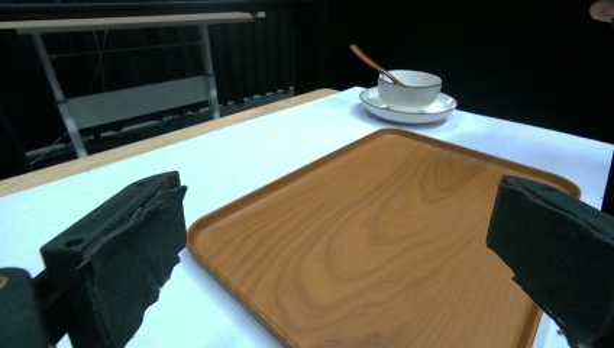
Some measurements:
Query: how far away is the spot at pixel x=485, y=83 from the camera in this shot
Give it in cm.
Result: around 84.1 centimetres
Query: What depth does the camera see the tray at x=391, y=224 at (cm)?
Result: around 31.5 centimetres
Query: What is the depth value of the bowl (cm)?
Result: around 53.5 centimetres
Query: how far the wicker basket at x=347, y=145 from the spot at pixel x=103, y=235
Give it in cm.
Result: not visible
